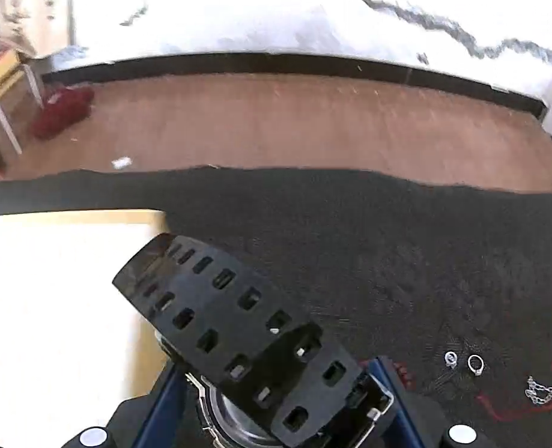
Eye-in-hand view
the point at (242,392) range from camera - 7 centimetres.
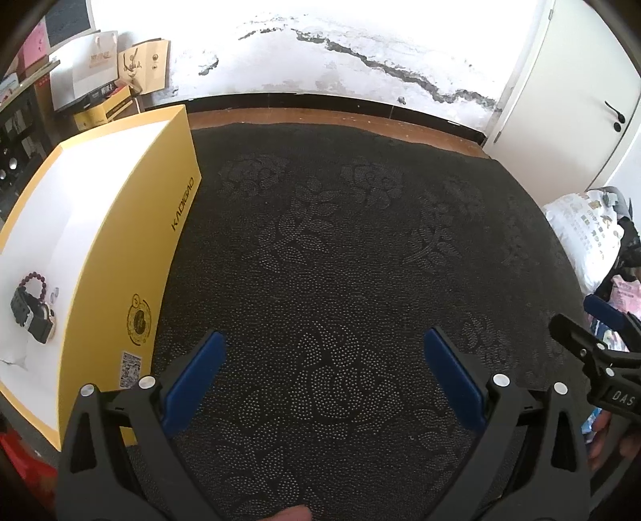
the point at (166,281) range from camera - 20 centimetres.
